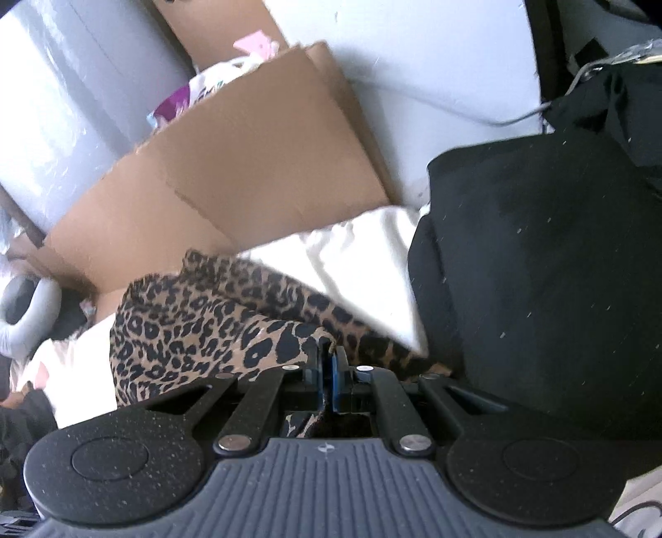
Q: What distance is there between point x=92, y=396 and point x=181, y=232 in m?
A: Straight line: 0.329 m.
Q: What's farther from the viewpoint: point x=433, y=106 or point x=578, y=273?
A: Looks like point x=433, y=106.
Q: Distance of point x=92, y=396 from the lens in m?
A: Roughly 0.385 m.
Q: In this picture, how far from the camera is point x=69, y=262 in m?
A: Roughly 0.563 m.
